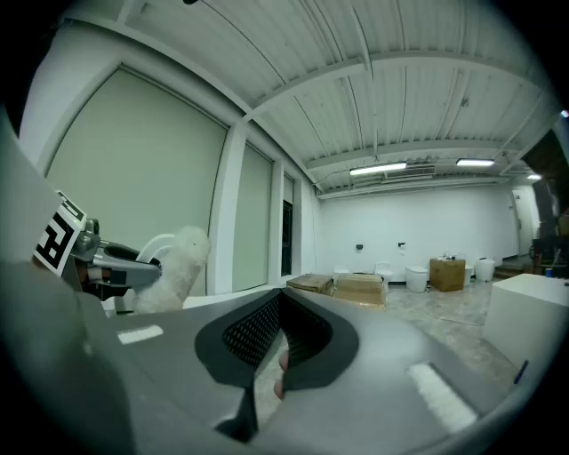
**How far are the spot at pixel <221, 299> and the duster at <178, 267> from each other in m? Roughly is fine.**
The vector from the spot at pixel <221, 299> to the duster at <178, 267> has a length of 1.2 m.

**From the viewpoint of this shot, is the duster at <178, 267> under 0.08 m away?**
no

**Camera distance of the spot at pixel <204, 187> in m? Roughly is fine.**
The spot at pixel <204, 187> is at a depth of 1.3 m.

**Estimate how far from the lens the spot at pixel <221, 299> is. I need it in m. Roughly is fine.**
Looking through the camera, the spot at pixel <221, 299> is about 1.1 m away.

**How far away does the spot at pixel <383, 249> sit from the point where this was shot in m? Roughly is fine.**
As far as I can tell, the spot at pixel <383, 249> is 2.8 m from the camera.

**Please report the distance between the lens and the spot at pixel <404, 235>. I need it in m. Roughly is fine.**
The spot at pixel <404, 235> appears at a camera distance of 2.6 m.

